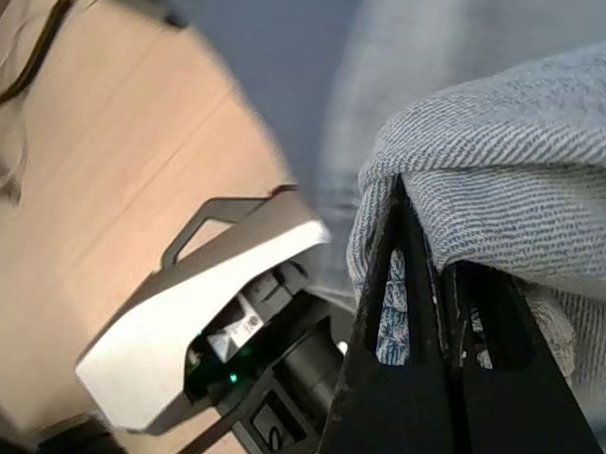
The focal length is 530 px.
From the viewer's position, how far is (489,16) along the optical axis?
18.5cm

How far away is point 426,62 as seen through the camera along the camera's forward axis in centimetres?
20.0

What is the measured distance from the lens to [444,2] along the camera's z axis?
0.633 feet

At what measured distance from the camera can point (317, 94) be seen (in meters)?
0.252

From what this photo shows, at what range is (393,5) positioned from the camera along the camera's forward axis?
0.215 metres

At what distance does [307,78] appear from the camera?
25.4cm

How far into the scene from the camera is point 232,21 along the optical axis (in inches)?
10.96

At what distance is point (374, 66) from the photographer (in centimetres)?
22.2
